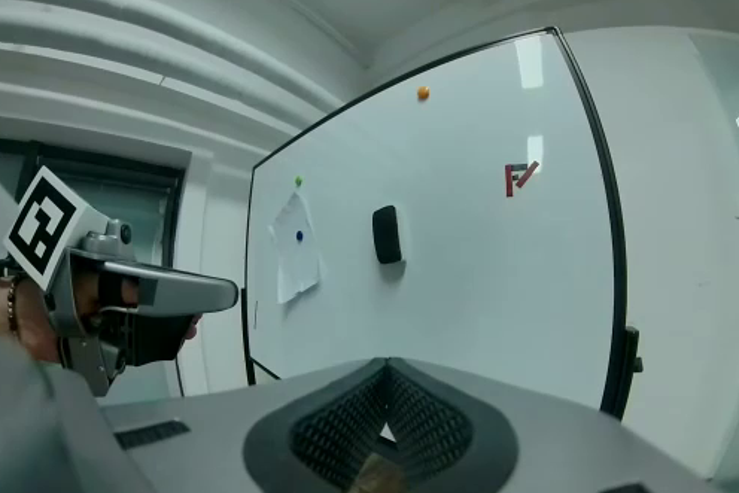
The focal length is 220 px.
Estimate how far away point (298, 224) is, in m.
0.678
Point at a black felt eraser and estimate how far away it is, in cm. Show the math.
Position in the image: (385, 218)
Opposite edges: (382, 208), (390, 262)
Size in pixels = √((390 − 382)² + (262 − 208)²) = 55 px
True size ≈ 11.2 cm
Distance = focal length × true size ÷ size in pixels = 220 × 11.2 ÷ 55 = 44.8 cm
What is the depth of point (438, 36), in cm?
144.9
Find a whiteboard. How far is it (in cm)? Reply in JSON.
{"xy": [504, 289], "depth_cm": 34.0}
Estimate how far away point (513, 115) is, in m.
0.345
